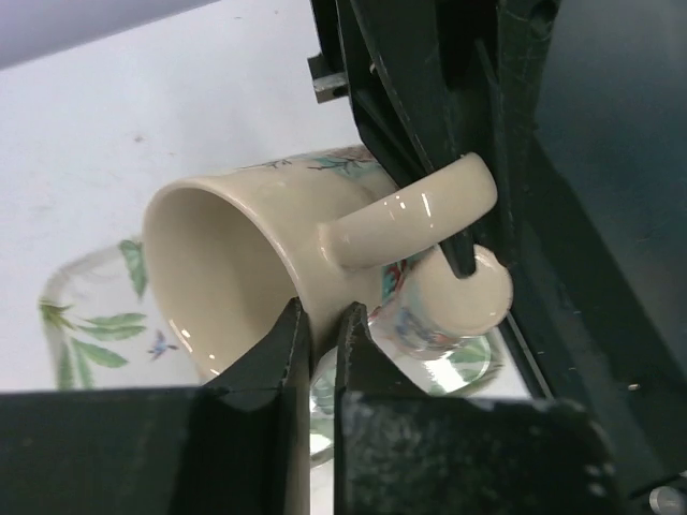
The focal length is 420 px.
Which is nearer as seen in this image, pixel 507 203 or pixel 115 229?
pixel 507 203

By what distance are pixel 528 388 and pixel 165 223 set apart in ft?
1.352

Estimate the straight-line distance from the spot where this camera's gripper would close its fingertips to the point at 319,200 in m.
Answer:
0.039

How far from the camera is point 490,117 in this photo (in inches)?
5.03

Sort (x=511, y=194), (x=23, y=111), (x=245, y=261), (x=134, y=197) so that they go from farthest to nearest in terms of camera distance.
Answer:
(x=23, y=111) → (x=134, y=197) → (x=245, y=261) → (x=511, y=194)

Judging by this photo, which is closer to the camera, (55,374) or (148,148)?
(55,374)

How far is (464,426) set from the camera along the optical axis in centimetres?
3.2

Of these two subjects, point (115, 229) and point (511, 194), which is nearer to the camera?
point (511, 194)

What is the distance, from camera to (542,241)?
48.1 centimetres

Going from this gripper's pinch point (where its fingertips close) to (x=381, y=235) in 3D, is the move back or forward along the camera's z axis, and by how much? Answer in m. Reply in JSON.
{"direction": "back", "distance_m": 0.025}

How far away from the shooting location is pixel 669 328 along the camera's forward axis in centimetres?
45.0

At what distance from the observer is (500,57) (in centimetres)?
11.7

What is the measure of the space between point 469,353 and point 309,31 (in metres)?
0.475

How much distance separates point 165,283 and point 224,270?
2.5cm

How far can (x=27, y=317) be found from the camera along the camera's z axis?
0.473 m

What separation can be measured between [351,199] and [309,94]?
446 mm

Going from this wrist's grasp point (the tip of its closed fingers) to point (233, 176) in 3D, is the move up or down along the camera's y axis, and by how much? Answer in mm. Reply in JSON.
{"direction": "up", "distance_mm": 46}

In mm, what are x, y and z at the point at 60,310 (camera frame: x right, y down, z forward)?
(-317, 55, 471)

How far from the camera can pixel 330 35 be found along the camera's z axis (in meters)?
0.159

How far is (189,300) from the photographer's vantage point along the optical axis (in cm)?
17.8

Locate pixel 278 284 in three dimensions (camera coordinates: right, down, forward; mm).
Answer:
(-29, 10, 193)

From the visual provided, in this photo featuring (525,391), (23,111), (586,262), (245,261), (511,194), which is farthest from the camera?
(23,111)

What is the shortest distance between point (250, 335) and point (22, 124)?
569 millimetres

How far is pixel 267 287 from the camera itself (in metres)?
0.192

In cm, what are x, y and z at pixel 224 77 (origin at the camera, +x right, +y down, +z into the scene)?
(-15.6, -24.7, 56.2)

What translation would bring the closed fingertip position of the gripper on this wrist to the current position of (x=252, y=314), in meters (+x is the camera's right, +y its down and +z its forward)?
(-0.035, 0.007, 0.041)

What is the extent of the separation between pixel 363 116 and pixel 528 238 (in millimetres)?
376
